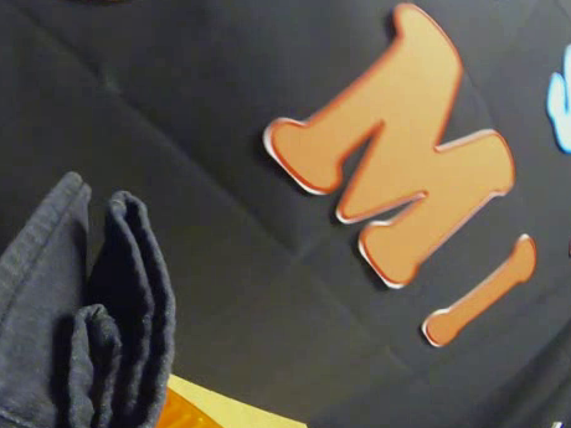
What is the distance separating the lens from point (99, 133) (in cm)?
43.2

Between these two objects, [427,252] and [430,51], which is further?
[427,252]

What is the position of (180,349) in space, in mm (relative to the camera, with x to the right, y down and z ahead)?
(-165, 268, 638)

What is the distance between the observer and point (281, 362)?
71.6 cm

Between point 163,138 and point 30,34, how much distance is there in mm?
228

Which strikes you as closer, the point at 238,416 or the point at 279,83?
the point at 279,83

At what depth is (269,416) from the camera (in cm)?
81.9

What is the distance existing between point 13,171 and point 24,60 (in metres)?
0.17

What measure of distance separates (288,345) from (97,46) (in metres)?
0.62

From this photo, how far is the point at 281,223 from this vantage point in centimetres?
54.2

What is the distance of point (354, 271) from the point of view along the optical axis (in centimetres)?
61.6

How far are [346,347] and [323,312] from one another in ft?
0.45

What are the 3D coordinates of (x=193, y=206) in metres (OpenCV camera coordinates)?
(-0.119, -0.011, 0.503)

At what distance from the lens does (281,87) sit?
1.491ft

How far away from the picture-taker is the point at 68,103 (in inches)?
16.11

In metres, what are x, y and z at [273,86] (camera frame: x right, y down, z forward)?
(-0.005, -0.168, 0.453)

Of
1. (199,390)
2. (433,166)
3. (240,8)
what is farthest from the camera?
(199,390)

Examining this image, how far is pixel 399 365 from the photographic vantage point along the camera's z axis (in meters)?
0.79

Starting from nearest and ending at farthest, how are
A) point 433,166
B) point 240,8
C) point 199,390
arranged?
point 240,8, point 433,166, point 199,390

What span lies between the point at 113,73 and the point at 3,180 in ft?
0.76

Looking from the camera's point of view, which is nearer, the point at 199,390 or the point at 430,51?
the point at 430,51

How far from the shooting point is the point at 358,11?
433 millimetres

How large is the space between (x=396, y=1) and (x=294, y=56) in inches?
6.88
